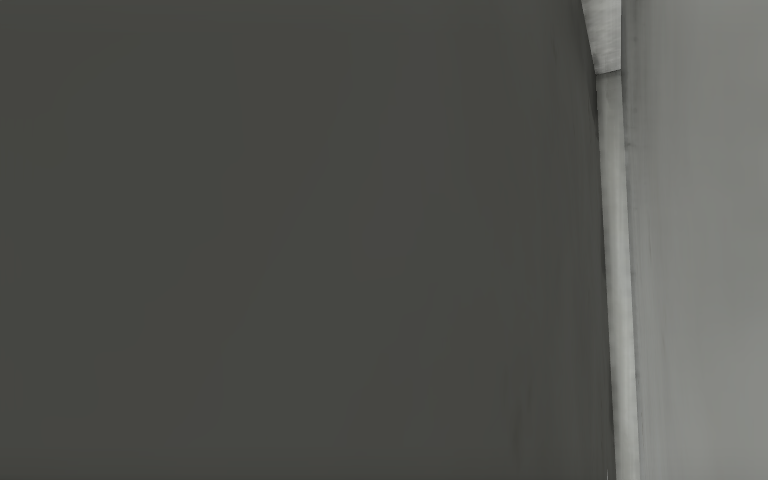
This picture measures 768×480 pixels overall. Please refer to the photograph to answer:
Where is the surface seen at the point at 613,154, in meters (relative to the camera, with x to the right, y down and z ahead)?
(1.076, -0.401, 1.756)

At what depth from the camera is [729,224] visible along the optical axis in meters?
0.11

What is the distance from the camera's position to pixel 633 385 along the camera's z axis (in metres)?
1.80

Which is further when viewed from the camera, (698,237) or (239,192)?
(698,237)

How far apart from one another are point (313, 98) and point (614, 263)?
2033mm

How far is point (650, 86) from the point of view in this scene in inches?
13.35

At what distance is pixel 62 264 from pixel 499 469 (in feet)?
0.87

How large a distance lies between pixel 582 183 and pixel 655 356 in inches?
21.10

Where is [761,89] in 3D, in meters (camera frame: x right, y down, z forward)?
(0.084, -0.033, 0.083)

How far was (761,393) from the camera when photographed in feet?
0.30

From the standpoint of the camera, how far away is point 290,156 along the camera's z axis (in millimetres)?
98

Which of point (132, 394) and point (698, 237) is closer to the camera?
point (132, 394)

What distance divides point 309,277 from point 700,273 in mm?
164

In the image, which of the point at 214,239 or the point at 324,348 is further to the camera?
the point at 324,348

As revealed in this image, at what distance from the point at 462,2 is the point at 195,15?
18.8 cm

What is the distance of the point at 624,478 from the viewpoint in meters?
1.85

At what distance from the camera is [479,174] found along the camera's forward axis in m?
0.23

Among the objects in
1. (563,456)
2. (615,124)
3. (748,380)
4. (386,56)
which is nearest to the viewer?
(748,380)

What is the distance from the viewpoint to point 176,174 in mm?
73

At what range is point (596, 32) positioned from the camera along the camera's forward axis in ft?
4.33

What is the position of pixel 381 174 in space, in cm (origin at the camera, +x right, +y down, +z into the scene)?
(-0.1, -2.4, 13.6)

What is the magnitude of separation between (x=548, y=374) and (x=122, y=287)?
1.401 ft

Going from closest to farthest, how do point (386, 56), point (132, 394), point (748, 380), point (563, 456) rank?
point (132, 394) → point (748, 380) → point (386, 56) → point (563, 456)
